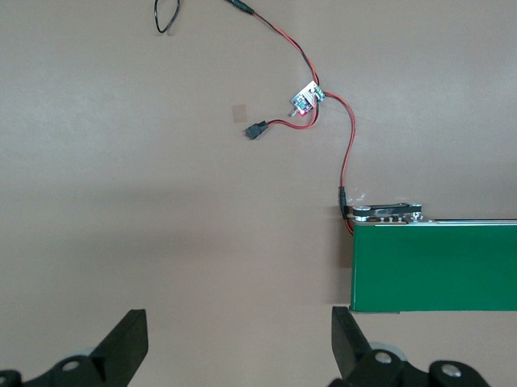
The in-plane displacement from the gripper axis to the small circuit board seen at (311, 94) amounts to 9 centimeters to the right and 20 centimeters up.
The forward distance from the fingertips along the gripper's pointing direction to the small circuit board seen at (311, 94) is 38 centimeters.
